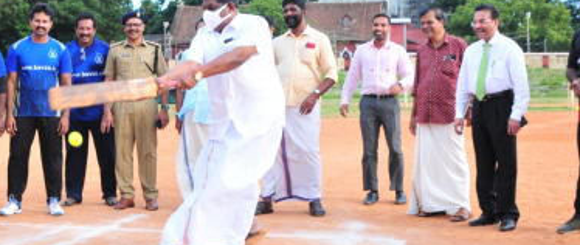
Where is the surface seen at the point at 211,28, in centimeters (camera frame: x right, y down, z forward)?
(-59, -71, 559)

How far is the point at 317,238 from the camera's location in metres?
6.40

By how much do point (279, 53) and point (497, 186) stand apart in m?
2.57

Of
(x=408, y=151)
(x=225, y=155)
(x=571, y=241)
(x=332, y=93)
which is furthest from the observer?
(x=332, y=93)

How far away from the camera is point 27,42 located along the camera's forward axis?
7.57 meters

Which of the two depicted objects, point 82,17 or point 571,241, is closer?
point 571,241

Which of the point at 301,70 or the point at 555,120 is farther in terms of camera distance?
the point at 555,120

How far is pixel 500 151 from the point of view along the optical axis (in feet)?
23.1

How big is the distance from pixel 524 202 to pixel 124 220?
443 cm

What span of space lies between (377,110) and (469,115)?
139cm

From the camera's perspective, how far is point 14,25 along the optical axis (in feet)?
164

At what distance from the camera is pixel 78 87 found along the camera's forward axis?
4.42 metres

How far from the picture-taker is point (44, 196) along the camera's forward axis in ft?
29.5

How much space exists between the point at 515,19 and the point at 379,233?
2545 inches

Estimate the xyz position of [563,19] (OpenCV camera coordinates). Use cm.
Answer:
(2346, -889, 6650)

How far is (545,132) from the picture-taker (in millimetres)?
18125

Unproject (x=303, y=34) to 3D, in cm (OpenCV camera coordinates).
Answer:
(14, -93, 793)

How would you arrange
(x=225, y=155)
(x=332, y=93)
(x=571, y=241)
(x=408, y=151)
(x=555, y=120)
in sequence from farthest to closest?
1. (x=332, y=93)
2. (x=555, y=120)
3. (x=408, y=151)
4. (x=571, y=241)
5. (x=225, y=155)

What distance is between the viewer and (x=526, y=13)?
6654 cm

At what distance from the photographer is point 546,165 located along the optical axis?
12130 mm

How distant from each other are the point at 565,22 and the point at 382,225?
64.6 metres

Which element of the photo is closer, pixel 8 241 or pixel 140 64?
pixel 8 241

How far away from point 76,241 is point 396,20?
71223 millimetres
